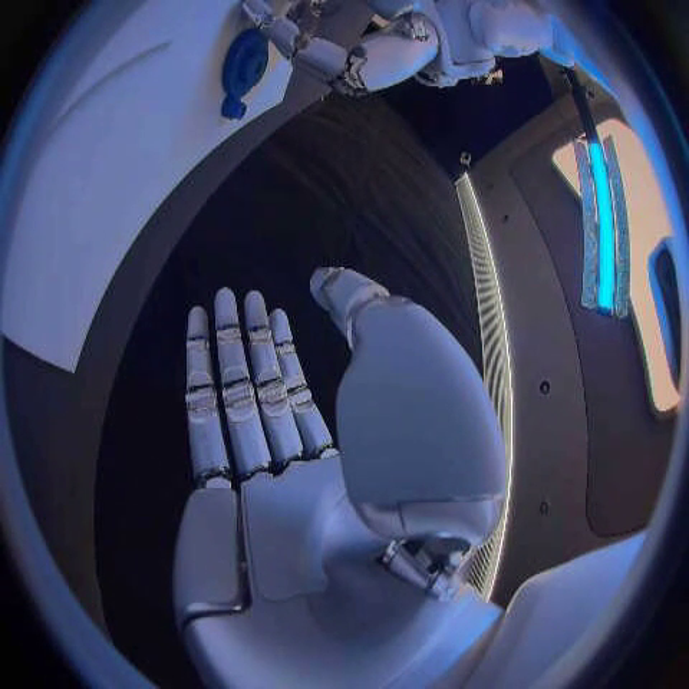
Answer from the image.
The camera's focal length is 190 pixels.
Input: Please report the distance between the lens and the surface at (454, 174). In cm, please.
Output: 199.6
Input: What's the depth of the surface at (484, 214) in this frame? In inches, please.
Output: 66.2
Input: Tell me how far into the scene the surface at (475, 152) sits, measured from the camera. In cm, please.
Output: 165.2
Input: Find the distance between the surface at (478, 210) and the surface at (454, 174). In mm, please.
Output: 644
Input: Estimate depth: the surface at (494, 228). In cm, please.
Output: 156.6
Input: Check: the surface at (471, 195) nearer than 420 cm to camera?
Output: Yes
